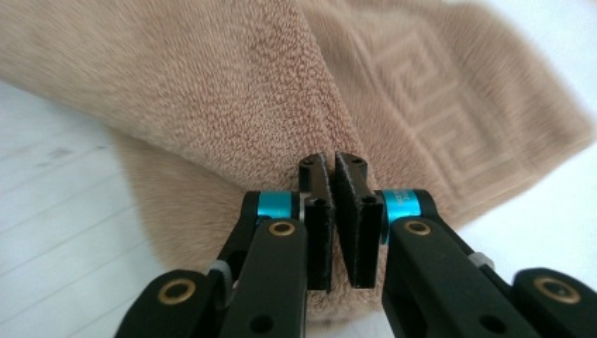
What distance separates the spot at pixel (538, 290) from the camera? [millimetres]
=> ~54 millimetres
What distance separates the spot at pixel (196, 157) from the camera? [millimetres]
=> ~123 millimetres
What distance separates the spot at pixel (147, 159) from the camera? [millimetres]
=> ~144 millimetres
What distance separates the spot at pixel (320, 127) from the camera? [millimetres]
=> ~125 millimetres
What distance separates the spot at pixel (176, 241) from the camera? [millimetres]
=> ~120 millimetres
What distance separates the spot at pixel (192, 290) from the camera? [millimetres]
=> ~56 millimetres
